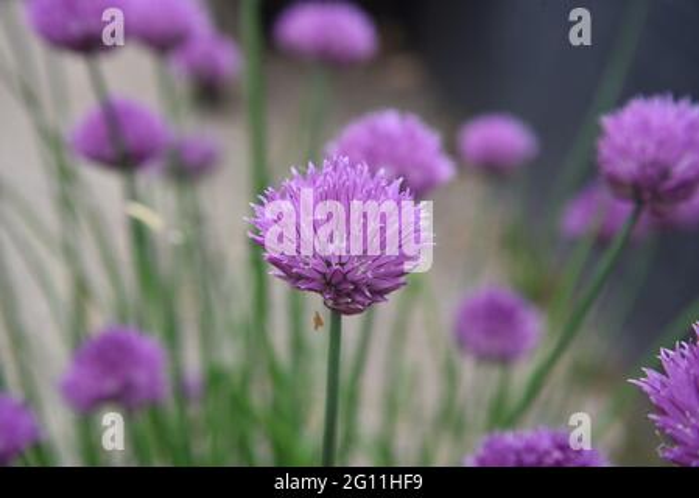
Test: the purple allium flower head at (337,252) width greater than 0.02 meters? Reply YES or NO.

YES

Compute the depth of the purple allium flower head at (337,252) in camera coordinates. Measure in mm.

Relative to the camera, the purple allium flower head at (337,252) sits at a depth of 255 millimeters.

